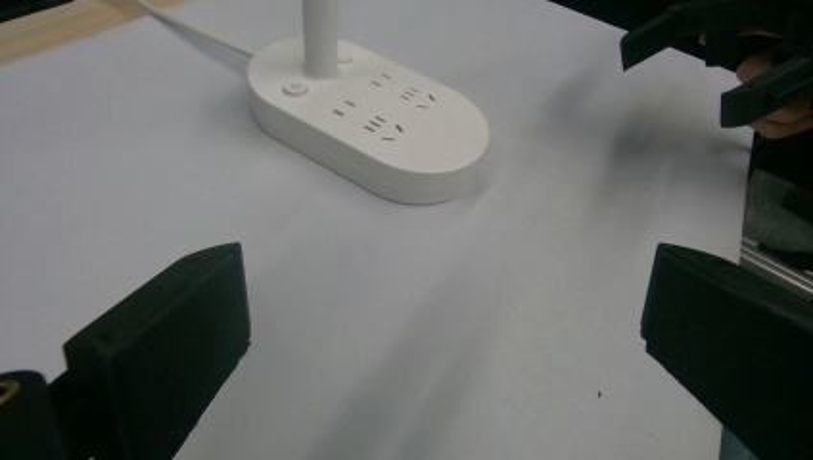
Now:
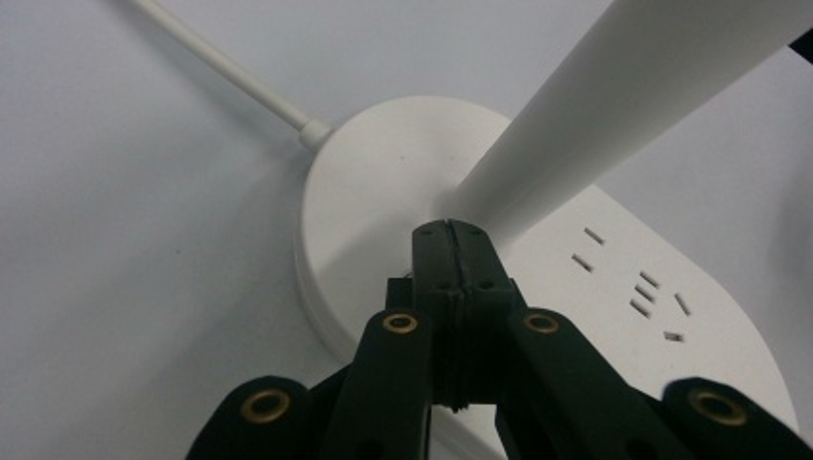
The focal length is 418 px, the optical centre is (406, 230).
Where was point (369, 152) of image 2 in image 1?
[276, 52]
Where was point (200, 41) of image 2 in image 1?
[212, 35]
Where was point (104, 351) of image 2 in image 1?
[173, 131]
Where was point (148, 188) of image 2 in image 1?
[190, 86]
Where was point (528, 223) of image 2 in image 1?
[329, 53]
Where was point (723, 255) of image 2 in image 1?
[506, 108]
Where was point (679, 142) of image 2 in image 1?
[486, 63]
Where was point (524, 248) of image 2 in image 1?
[345, 78]
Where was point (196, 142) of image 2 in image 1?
[211, 72]
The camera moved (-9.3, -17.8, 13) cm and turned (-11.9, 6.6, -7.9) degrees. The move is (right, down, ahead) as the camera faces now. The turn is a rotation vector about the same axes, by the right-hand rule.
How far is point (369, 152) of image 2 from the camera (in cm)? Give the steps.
Match in image 1: (276, 52)
Lens distortion: small
Corrected for the turn = (276, 52) rotated by (11.9, -6.6, 7.9) degrees = (237, -97)
Parallax in y = -97 - 152 = -249 px
Pixels from centre = -97 - 230 = -327 px
Depth = (focal length * move down - pixels from centre * move ahead) / parallax = (418 * (-17.8) - (-327) * 13) / (-249) = (-7440.4 - (-4251)) / (-249) = -3189.4 / (-249) = 12.8 cm
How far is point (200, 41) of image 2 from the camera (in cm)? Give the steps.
Match in image 1: (212, 35)
Lens distortion: small
Corrected for the turn = (212, 35) rotated by (11.9, -6.6, 7.9) degrees = (158, -138)
Parallax in y = -138 - 41 = -179 px
Pixels from centre = -138 - 230 = -368 px
Depth = (focal length * move down - pixels from centre * move ahead) / parallax = (418 * (-17.8) - (-368) * 13) / (-179) = (-7440.4 - (-4784)) / (-179) = -2656.4 / (-179) = 14.8 cm
